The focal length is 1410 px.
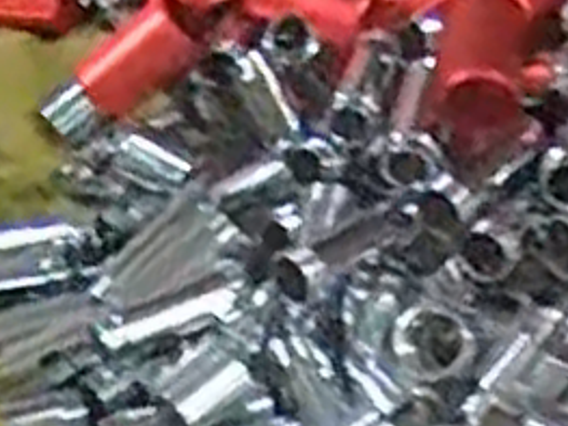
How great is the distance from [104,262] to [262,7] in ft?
0.516

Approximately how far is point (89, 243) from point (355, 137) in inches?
5.11

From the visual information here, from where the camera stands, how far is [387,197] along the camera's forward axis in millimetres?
609

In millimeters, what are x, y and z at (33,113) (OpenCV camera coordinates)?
(-128, -51, 713)

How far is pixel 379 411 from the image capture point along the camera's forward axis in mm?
537

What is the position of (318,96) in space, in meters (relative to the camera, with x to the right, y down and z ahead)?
(0.016, -0.056, 0.680)

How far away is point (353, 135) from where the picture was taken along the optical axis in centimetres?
63.7

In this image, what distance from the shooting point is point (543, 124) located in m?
0.639

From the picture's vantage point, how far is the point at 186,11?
0.722 metres

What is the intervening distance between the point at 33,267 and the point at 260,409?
0.452ft

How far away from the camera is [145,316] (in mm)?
579

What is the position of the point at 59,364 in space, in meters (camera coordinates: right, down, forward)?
(-0.094, 0.063, 0.583)

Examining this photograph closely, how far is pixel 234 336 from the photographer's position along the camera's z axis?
0.581 m

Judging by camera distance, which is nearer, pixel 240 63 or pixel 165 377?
pixel 165 377

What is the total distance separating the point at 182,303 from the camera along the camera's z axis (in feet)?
1.912

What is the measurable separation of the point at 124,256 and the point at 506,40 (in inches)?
7.74

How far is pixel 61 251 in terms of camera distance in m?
0.639

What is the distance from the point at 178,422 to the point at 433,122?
177 mm

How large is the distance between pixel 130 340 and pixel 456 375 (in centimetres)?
13.1
